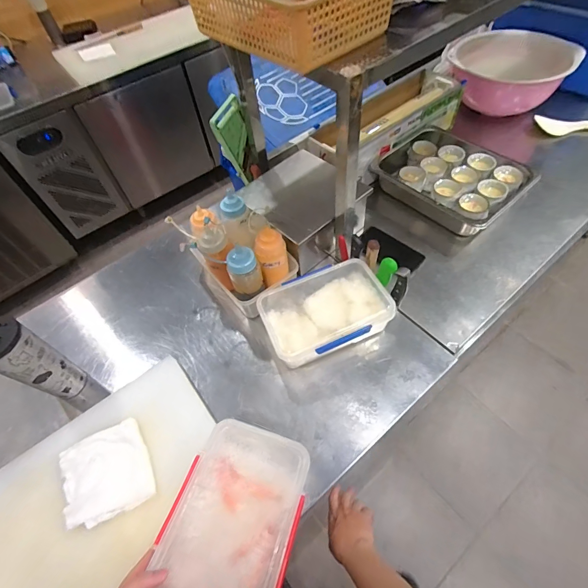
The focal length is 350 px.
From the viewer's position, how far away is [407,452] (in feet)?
4.442

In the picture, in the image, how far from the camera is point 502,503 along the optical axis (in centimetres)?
126.9

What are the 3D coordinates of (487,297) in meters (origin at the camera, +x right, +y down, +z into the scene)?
(0.435, 0.007, 0.784)

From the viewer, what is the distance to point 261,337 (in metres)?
0.786

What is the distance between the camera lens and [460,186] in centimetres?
88.7

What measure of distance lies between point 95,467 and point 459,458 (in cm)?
125.7

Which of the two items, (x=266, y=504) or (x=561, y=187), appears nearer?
(x=266, y=504)

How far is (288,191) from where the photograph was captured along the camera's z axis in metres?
0.858

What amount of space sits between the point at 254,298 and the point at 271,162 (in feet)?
1.371

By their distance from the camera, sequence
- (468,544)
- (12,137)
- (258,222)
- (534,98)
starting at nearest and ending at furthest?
(258,222), (534,98), (468,544), (12,137)

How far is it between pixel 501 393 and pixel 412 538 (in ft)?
2.246

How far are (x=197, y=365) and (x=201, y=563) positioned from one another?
1.194 feet

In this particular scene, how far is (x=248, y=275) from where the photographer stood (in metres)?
0.719

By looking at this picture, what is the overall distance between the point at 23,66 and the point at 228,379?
7.195 ft

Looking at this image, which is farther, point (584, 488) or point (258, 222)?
point (584, 488)

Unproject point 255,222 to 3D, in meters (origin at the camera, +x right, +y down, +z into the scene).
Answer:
(-0.086, -0.158, 0.774)

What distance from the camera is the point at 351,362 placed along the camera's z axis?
731 mm

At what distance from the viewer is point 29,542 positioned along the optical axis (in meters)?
0.609

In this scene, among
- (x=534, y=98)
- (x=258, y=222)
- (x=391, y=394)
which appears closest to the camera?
(x=391, y=394)

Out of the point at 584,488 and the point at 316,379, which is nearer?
the point at 316,379

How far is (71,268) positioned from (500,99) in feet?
7.524

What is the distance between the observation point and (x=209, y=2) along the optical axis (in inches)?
23.00

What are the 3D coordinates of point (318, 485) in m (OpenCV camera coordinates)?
(0.043, 0.335, 0.608)
